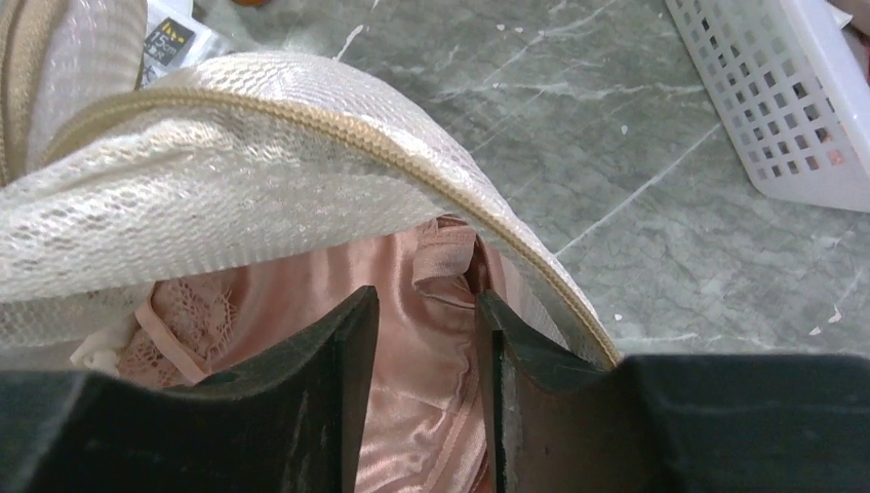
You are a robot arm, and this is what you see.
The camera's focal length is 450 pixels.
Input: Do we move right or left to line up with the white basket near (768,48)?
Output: right
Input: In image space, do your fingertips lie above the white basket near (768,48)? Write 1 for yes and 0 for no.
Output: 0
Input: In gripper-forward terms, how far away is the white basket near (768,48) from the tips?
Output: around 0.106 m
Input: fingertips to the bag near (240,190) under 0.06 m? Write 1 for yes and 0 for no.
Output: 0
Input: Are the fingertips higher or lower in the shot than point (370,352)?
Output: higher
